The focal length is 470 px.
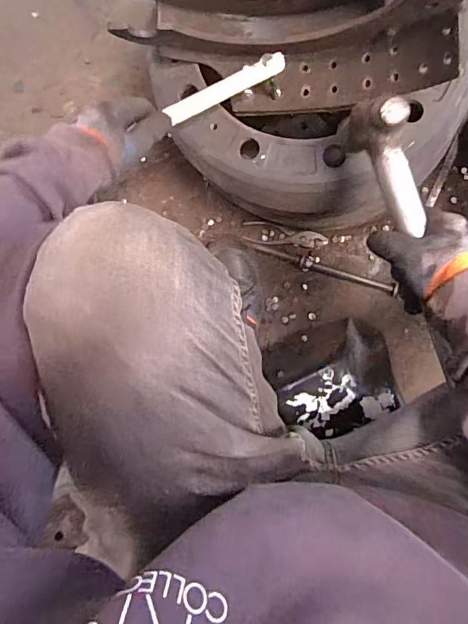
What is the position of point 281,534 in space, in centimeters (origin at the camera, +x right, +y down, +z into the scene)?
(3.2, 13.1, 31.5)

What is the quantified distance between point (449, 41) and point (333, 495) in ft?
1.416

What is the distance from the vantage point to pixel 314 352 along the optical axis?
81.7 cm

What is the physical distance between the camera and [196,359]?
33.9cm

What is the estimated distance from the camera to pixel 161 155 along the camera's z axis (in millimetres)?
834

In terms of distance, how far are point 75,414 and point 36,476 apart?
5.4 cm

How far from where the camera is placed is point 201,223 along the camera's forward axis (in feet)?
2.738

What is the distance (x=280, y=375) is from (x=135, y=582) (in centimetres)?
58.5

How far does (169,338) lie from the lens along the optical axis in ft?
1.042

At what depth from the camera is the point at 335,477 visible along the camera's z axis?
0.471m

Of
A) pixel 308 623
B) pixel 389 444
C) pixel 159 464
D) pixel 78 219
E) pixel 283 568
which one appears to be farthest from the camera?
pixel 389 444

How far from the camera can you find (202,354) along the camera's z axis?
1.123 ft

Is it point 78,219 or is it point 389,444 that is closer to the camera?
point 78,219

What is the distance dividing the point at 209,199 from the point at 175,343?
54.8 centimetres

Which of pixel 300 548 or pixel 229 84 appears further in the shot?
pixel 229 84

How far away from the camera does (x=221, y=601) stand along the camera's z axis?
10.57 inches

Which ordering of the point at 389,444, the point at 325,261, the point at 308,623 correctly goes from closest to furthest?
the point at 308,623, the point at 389,444, the point at 325,261

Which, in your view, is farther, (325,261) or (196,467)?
(325,261)

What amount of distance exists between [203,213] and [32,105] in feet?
1.336

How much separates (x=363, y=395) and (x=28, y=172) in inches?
17.48

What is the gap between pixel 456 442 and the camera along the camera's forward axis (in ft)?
1.505

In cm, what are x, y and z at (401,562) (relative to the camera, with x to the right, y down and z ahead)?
(10.3, 14.6, 30.5)

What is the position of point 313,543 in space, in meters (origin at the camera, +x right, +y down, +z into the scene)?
(0.051, 0.137, 0.314)
